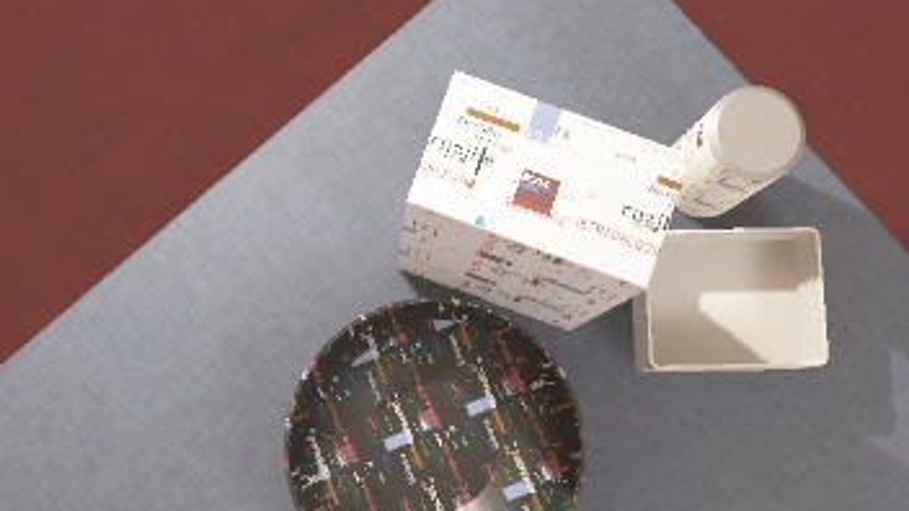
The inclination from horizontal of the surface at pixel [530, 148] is 0°.
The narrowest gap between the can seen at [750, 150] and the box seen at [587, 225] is 4.7 centimeters.
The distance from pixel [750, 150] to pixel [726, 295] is 14.9 centimeters.
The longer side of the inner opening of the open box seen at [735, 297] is 10.2 centimeters.
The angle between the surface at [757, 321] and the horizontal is 0°.
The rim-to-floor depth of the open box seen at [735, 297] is 4.4 centimeters.
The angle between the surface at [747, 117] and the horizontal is 0°.
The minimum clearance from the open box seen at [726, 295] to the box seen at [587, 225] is 1.9 centimeters.
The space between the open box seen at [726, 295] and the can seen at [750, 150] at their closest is 1.4 centimeters.
